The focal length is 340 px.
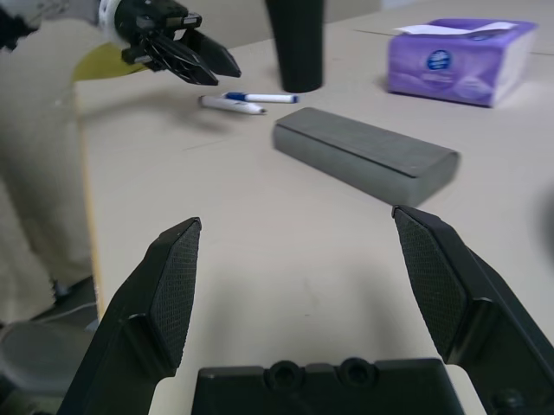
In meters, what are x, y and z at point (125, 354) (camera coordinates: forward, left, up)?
(0.077, 0.033, -0.033)

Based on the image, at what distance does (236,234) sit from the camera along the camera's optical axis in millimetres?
239

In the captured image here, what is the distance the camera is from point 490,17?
677 millimetres

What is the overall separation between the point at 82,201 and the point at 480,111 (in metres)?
1.226

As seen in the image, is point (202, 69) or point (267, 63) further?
point (267, 63)

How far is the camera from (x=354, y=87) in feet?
1.502

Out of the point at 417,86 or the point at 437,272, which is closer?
the point at 437,272

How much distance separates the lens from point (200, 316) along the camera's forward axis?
7.19 inches

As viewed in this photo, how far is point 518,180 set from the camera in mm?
244

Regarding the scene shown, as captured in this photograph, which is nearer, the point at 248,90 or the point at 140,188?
the point at 140,188

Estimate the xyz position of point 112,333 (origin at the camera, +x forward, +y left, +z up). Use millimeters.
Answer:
(75, 35, -28)

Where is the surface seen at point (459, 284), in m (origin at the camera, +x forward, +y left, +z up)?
(0.083, -0.046, -0.019)

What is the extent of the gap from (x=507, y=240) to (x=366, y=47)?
526 mm

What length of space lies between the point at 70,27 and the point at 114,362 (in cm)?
120.9

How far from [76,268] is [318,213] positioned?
1298 millimetres

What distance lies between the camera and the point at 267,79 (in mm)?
546

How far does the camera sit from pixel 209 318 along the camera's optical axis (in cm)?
18.0

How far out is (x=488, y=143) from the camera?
29.4 cm

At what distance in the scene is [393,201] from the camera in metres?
0.239

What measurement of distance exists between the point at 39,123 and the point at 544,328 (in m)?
1.261

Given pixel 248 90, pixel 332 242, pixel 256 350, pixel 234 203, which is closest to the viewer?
pixel 256 350

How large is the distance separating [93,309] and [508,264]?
1313mm

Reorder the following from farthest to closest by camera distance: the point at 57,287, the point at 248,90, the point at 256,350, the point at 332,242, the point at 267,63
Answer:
the point at 57,287 > the point at 267,63 > the point at 248,90 > the point at 332,242 > the point at 256,350
